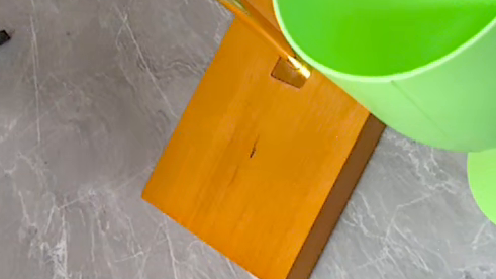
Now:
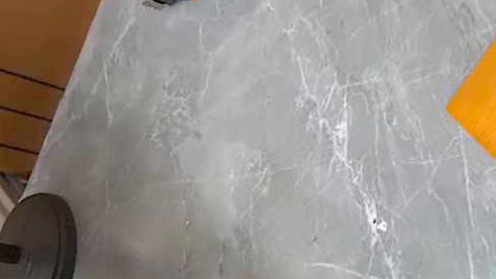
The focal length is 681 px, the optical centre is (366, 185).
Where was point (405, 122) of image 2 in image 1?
[116, 224]
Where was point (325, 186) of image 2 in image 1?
out of view
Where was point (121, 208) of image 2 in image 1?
out of view
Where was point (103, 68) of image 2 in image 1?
out of view
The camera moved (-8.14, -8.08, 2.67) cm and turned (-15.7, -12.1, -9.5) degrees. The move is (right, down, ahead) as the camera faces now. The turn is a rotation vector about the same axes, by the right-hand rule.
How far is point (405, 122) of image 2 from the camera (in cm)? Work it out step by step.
Same point in image 1: (116, 224)
Lens distortion: small
With the camera's turn undone = (116, 224) rotated by (15.7, 12.1, 9.5) degrees = (277, 8)
Parallax in x = 277 − 405 = -128 px
Pixels from centre = 277 − 366 = -89 px
Depth = (focal length × move right − pixels from centre × move ahead) ÷ parallax = (681 × (-8.14) − (-89) × 2.67) ÷ (-128) = (-5543.34 − (-237.63)) ÷ (-128) = -5305.71 ÷ (-128) = 41.5 cm
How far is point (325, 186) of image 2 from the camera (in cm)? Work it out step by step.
Same point in image 1: out of view, so can't triangulate
Depth by eye ≈ 44.7 cm
